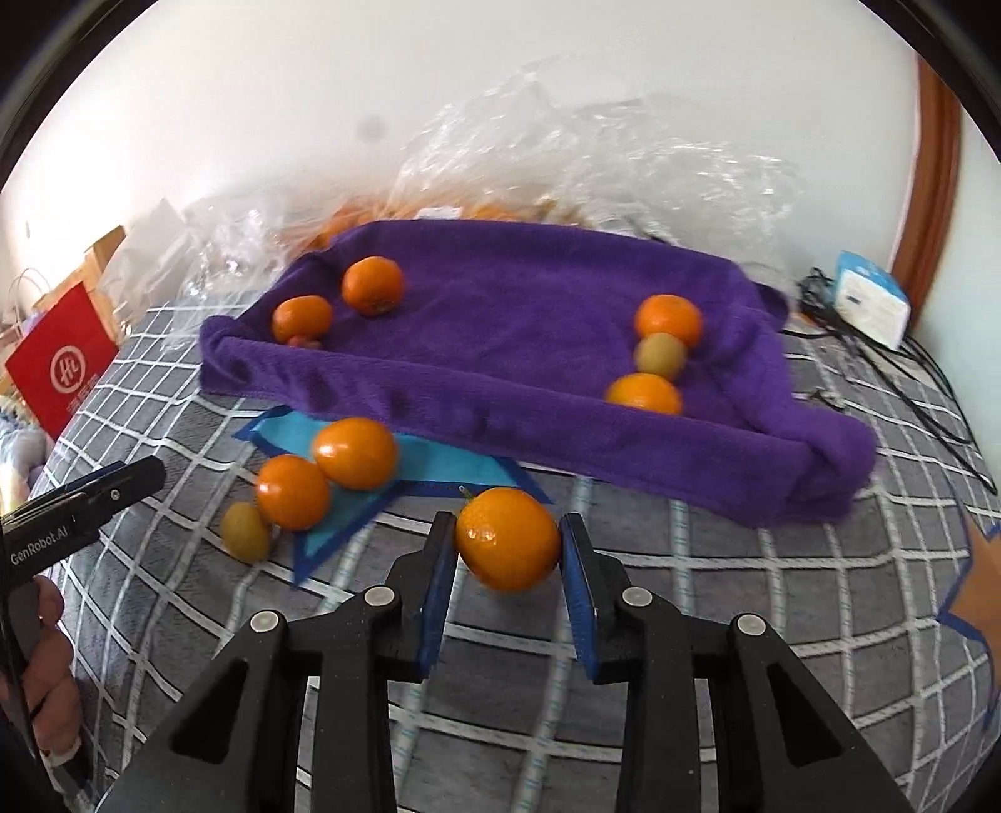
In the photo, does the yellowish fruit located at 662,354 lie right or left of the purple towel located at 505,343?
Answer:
right
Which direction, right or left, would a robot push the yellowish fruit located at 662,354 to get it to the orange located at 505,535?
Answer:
left
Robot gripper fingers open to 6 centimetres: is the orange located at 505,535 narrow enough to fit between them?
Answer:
yep
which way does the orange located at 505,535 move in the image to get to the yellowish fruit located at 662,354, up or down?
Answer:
up
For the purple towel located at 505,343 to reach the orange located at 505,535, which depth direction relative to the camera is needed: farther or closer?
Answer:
closer
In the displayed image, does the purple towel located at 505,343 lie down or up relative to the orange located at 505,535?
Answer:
up
